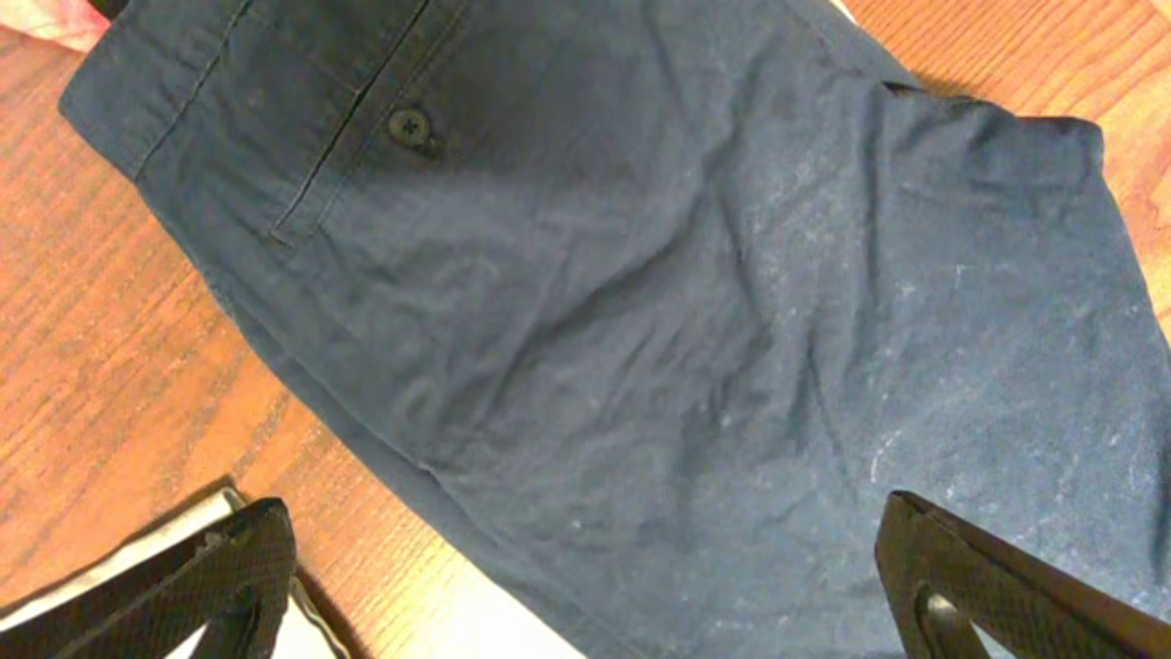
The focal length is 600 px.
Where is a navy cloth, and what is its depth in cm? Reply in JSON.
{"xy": [681, 286], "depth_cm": 24.8}
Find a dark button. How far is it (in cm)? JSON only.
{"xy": [408, 119], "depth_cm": 23.6}
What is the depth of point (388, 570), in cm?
26.0
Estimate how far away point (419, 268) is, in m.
0.246
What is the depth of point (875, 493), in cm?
25.7
